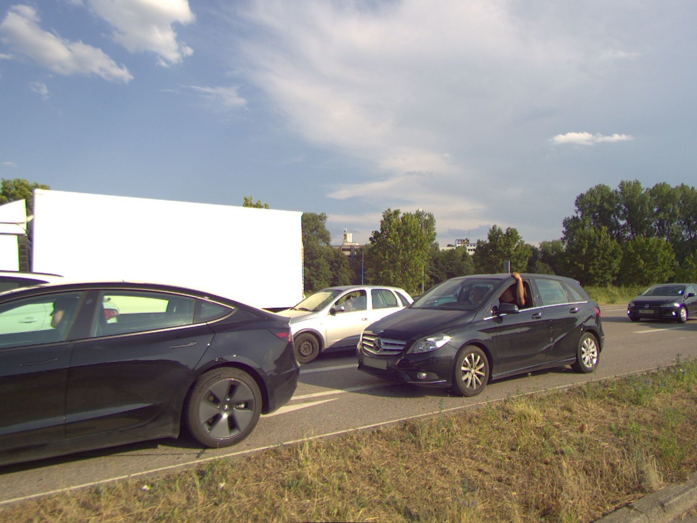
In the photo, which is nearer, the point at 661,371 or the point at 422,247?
the point at 661,371

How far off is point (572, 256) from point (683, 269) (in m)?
30.9

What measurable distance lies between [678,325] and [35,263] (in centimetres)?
1754

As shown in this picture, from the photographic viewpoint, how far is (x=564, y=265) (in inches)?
2254

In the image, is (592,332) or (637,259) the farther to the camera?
(637,259)

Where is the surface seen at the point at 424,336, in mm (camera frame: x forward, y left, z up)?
(5423, -958, -908)

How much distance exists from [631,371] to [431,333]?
10.2ft

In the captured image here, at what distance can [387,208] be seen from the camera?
42.9 metres

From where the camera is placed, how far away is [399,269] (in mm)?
42647

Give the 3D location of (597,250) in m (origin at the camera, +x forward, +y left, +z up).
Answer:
(55.05, -31.43, 1.36)

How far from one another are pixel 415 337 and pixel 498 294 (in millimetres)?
1902

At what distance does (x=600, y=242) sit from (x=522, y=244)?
1537 cm

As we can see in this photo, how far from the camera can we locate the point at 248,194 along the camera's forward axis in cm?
3426

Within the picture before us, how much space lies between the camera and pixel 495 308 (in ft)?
18.7

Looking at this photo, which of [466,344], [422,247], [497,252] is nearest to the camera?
[466,344]

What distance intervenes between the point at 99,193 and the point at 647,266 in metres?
74.9

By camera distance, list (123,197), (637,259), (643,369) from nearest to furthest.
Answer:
(643,369), (123,197), (637,259)

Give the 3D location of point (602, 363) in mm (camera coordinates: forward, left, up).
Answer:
(7482, -4371, -1682)

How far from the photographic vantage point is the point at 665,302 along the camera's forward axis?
1611 cm

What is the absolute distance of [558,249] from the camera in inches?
2325

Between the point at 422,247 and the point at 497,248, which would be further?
the point at 497,248

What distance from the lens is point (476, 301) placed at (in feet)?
23.4

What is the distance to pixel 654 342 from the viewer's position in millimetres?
9924
